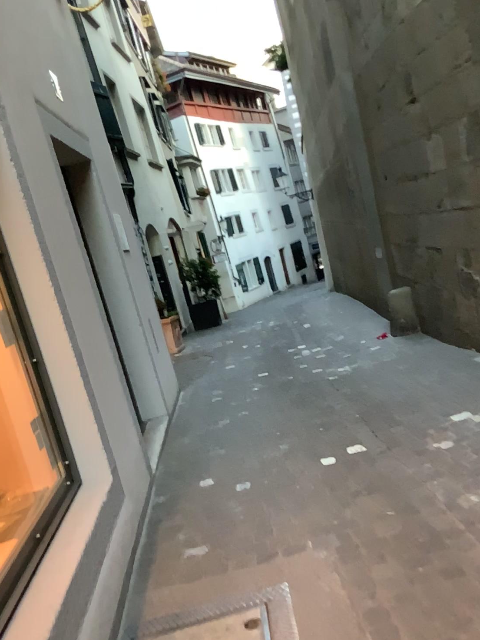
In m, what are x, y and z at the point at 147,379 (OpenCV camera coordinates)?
(-0.66, 0.43, 4.96)

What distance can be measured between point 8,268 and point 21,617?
1.53 metres

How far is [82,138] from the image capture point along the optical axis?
485cm

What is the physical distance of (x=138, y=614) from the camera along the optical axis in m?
2.57

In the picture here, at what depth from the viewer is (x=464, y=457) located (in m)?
3.32

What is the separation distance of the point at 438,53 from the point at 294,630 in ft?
13.3

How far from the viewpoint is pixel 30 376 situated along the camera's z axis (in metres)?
3.01

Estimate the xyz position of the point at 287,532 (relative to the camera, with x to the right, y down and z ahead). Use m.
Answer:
(0.21, 0.93, 2.97)

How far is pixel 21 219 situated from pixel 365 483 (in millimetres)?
2000

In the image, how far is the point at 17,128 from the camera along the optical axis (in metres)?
3.09

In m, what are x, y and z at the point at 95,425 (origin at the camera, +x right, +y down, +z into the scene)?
(-0.67, 0.49, 3.21)

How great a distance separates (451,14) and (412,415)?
2588 millimetres

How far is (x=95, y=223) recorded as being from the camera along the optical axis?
4.65m

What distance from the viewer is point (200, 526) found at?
10.7ft

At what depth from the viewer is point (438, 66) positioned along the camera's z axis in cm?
486

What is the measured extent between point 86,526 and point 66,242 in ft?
4.83

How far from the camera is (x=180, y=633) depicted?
93.1 inches
